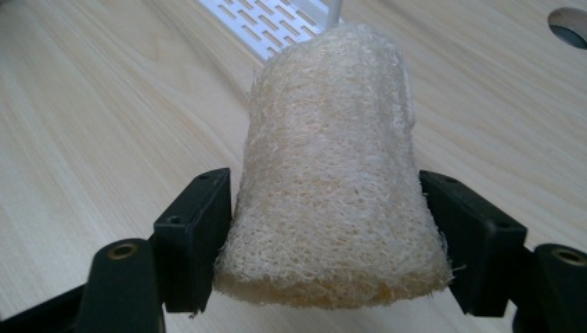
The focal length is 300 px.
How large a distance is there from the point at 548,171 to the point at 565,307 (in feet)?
0.647

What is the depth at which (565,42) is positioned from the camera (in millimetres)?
253

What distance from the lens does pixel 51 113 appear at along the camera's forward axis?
20.7 cm

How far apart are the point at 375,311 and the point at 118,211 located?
0.525 ft

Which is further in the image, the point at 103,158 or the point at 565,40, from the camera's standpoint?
the point at 565,40

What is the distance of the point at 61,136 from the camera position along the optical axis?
200 mm

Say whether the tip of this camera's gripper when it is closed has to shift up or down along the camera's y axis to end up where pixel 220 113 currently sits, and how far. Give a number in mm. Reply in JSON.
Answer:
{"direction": "up", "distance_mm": 44}

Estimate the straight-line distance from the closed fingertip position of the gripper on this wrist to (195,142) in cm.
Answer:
11.8

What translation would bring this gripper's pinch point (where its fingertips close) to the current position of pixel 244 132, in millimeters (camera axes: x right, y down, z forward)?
(-42, -29, 93)

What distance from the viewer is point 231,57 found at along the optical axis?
0.232 m

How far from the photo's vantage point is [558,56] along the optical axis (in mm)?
243

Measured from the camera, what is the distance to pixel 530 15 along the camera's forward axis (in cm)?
26.1

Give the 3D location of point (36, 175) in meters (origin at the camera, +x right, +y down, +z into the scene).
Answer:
(-0.162, 0.006, 0.189)

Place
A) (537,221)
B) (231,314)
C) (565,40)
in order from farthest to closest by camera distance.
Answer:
1. (565,40)
2. (537,221)
3. (231,314)

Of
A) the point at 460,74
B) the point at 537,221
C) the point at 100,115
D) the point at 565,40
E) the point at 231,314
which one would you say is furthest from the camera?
the point at 565,40

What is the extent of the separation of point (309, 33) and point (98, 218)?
7.77 inches

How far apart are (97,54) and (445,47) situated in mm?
274

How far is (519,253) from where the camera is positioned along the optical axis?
65 millimetres

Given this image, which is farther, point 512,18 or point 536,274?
point 512,18

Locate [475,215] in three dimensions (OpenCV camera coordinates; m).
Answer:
(0.043, 0.012, 0.070)

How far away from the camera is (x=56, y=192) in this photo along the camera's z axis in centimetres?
18.5

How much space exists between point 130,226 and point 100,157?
0.054 m

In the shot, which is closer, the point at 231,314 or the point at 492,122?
the point at 231,314

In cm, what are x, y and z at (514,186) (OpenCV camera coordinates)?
(14.4, 1.3, 19.5)

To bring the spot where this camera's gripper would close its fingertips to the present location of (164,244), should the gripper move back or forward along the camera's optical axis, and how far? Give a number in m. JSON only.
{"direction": "back", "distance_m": 0.046}

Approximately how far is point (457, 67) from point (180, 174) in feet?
0.727

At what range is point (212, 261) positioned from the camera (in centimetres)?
7.8
